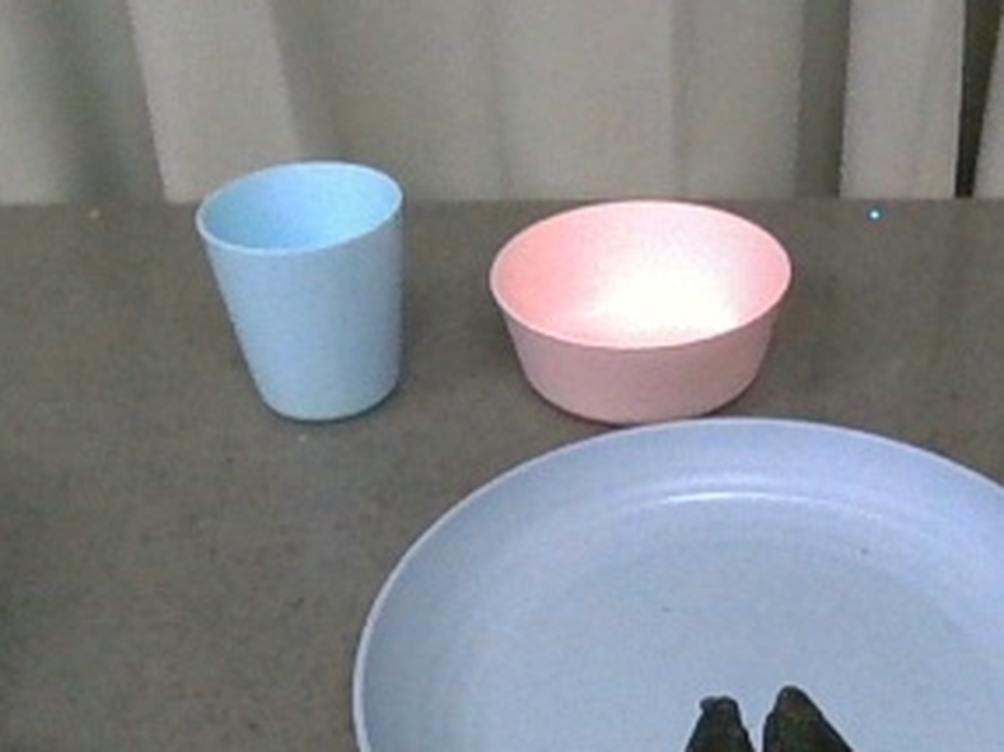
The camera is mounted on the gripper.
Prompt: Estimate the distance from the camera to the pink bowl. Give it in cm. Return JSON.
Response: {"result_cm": 59.9}

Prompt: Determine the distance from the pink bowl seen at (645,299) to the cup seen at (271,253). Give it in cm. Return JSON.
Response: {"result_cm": 17.1}

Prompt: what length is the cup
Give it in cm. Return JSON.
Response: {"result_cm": 10.2}

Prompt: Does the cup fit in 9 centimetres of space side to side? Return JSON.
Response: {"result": true}

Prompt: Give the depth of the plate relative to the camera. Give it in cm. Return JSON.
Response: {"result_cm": 45.8}

